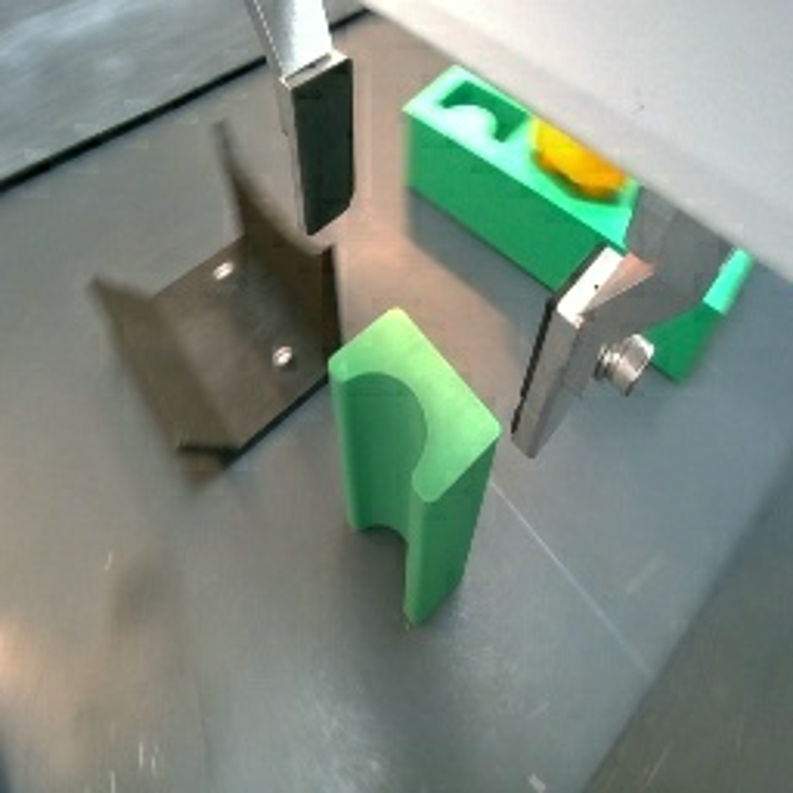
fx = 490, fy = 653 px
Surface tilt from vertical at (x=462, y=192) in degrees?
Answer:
0
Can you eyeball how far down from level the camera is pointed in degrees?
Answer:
54
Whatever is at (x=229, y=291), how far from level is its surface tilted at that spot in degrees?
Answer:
1
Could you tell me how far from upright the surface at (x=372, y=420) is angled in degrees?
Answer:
1
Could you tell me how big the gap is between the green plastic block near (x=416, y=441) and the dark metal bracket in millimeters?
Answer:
63
